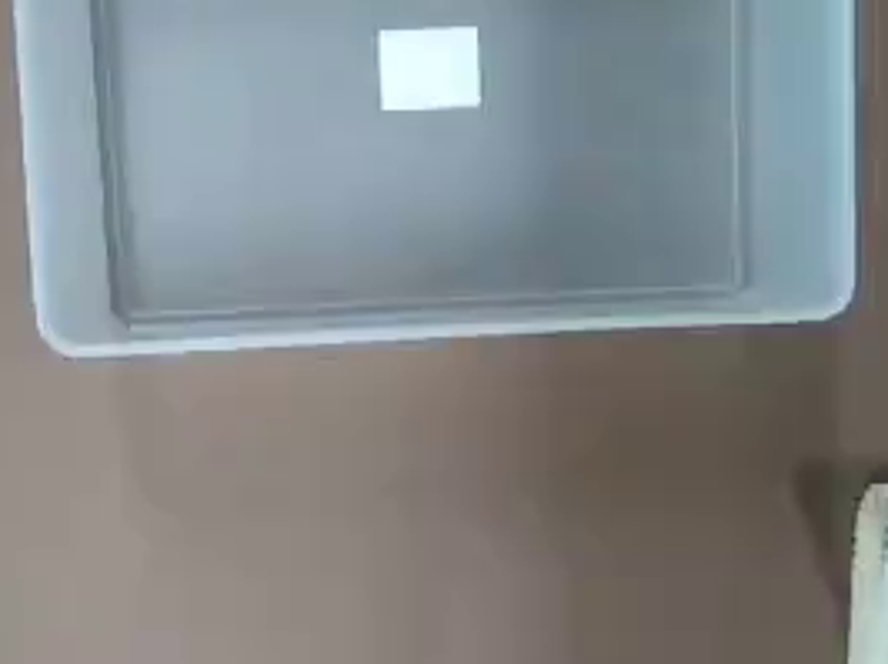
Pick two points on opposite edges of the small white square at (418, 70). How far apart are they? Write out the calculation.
True size ≈ 4.6 cm
Endpoints: (378, 70), (479, 70)
Size in pixels = 479 − 378 = 101 px
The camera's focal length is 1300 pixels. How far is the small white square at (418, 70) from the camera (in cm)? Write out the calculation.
Distance = focal length × true size ÷ size in pixels = 1300 × 4.6 ÷ 101 = 59.2 cm
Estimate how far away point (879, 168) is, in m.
0.600
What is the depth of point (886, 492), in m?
0.610
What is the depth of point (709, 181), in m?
0.604
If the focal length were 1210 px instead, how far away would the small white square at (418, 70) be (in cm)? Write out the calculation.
Distance = focal length × true size ÷ size in pixels = 1210 × 4.6 ÷ 101 = 55.1 cm
